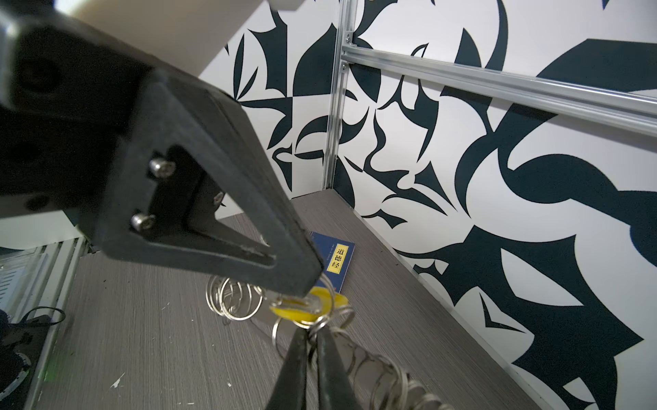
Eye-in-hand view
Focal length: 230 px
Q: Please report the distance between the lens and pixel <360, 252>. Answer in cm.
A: ~61.3 centimetres
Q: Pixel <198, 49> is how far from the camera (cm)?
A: ~9.2 centimetres
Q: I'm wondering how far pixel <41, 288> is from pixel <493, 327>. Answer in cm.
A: ~93.4 centimetres
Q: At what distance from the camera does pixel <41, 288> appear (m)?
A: ~0.481 metres
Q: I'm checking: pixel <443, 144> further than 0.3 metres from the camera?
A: yes
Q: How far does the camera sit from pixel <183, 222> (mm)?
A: ~99 millimetres
